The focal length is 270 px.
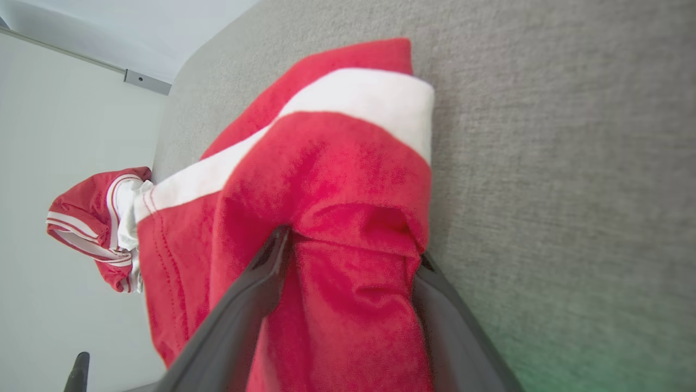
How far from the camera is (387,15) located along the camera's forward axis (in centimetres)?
14.8

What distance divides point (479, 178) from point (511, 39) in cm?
5.6

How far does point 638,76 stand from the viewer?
0.239ft

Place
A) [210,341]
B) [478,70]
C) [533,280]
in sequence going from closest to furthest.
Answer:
[210,341] → [533,280] → [478,70]

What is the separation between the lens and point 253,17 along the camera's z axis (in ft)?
0.90

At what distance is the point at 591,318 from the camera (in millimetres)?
73

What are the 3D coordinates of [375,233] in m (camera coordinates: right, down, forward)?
(0.010, 0.013, 0.090)

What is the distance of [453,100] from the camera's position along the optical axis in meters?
0.11

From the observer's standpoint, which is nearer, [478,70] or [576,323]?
[576,323]

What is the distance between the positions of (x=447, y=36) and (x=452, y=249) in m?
0.10

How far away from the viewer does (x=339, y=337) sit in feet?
0.29

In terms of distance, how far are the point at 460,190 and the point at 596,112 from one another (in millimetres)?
47

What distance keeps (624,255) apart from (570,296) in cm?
1.8

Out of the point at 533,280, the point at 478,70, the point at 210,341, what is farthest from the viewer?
the point at 478,70

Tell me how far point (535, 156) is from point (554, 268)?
0.04m

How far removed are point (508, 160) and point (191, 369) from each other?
4.27 inches

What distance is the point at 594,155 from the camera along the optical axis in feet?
0.25

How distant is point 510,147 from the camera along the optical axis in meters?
0.09

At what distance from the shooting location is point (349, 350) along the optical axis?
0.285 ft

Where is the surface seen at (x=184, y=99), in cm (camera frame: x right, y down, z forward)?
(-23.4, -13.9, 38.8)

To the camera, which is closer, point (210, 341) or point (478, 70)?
point (210, 341)

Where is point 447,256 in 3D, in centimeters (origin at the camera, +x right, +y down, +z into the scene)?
(3.9, 2.4, 10.2)

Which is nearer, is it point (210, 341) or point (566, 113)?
point (210, 341)
